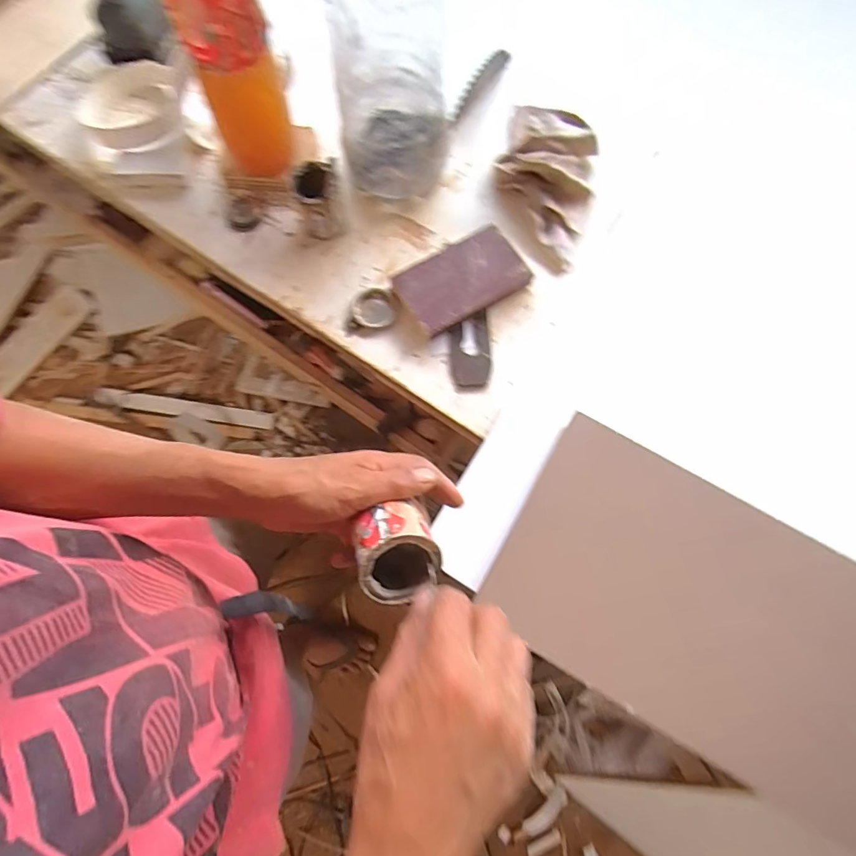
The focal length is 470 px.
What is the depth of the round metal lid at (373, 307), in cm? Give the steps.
Opposite edges: (349, 312), (397, 312)
Real size ≈ 5.2 cm
Size in the image = 397 − 349 = 48 px
Distance from the camera = focal length × real size ÷ size in the image = 470 × 5.2 ÷ 48 = 50.9 cm
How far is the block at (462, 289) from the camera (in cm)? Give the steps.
Opposite edges: (406, 310), (516, 251)
Real size ≈ 13.5 cm
Size in the image = √((516 − 406)² + (310 − 251)²) = 125 px
Distance from the camera = focal length × real size ÷ size in the image = 470 × 13.5 ÷ 125 = 50.8 cm
